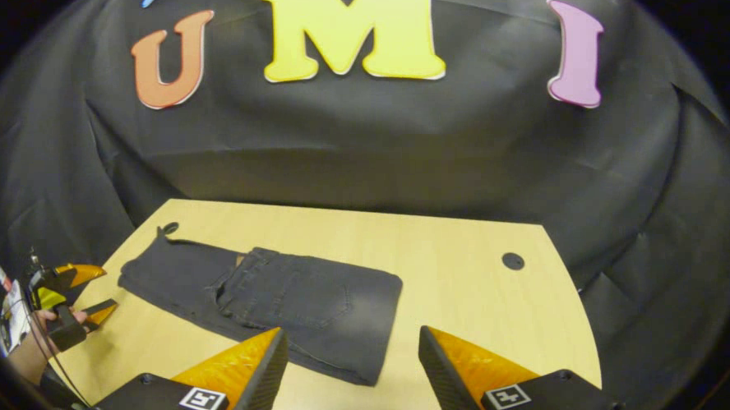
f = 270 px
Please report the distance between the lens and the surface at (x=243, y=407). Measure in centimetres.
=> 5.8 centimetres.
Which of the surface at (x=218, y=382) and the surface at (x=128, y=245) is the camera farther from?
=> The surface at (x=128, y=245).
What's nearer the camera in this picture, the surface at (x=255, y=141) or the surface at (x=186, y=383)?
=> The surface at (x=186, y=383).
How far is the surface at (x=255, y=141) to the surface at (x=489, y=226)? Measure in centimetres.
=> 56.8 centimetres.
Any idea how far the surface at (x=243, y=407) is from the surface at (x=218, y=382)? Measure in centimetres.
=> 2.2 centimetres.
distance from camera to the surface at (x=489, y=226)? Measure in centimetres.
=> 56.5 centimetres.
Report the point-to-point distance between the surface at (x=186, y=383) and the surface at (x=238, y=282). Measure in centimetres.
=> 36.2 centimetres.
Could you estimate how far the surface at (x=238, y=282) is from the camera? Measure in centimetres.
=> 39.1 centimetres.
